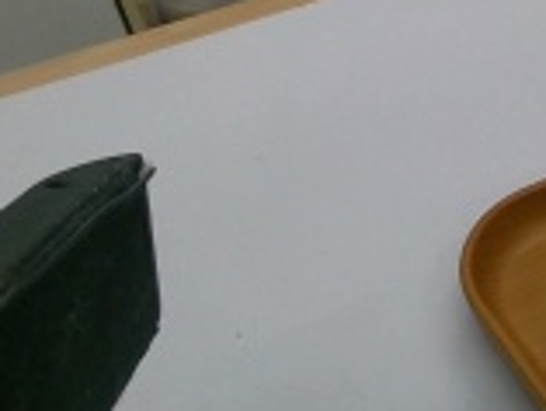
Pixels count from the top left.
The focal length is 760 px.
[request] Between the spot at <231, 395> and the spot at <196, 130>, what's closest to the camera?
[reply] spot at <231, 395>
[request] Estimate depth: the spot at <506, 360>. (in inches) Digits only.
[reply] 6.7
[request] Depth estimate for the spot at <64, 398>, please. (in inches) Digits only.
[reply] 3.2
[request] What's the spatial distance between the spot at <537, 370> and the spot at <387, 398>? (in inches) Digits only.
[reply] 1.4
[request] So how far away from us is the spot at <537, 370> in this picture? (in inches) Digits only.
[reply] 6.8
